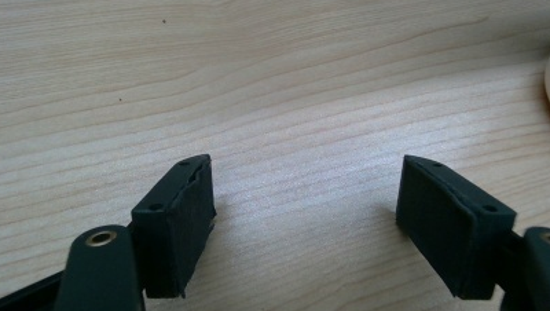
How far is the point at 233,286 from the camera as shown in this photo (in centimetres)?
9.5

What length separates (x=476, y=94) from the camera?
0.13 m

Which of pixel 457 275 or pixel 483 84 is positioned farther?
pixel 483 84

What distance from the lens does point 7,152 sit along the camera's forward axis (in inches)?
4.75

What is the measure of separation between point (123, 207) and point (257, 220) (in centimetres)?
5.0

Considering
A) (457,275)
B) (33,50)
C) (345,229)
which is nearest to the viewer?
(457,275)

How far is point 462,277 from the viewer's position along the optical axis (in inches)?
2.56

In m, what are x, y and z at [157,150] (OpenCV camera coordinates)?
(-0.047, -0.002, 0.121)

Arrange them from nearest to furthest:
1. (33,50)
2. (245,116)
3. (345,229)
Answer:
(345,229)
(245,116)
(33,50)

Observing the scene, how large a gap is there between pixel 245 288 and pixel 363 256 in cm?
4.0

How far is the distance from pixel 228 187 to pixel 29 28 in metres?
0.15

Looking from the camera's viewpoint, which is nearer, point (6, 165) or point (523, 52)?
point (6, 165)

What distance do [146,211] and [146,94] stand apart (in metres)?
0.09

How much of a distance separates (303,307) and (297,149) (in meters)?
0.06

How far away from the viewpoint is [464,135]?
123mm

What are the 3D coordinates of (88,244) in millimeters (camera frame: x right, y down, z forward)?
(-38, 18, 60)

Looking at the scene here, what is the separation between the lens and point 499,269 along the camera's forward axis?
0.06 m

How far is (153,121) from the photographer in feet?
0.42

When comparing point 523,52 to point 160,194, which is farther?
point 523,52

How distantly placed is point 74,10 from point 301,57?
131 millimetres

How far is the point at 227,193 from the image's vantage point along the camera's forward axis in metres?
0.11

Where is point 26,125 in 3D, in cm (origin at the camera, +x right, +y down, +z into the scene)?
(-10.6, -1.3, 12.7)

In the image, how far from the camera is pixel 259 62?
0.14m
